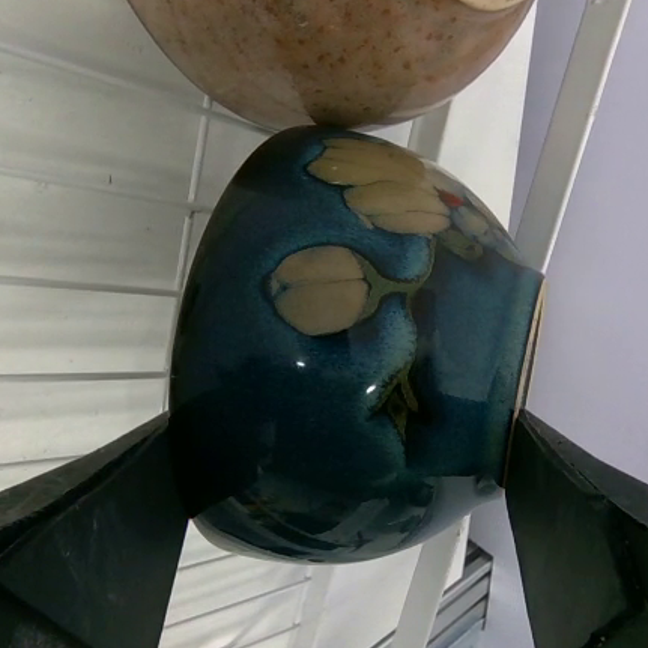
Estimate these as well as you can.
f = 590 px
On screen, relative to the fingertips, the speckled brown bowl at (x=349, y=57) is higher.
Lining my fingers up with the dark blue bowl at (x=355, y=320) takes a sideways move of 0.3 centimeters right.
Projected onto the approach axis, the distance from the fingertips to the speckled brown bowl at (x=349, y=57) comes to 5.7 centimeters.
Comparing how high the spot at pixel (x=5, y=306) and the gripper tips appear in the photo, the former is higher.
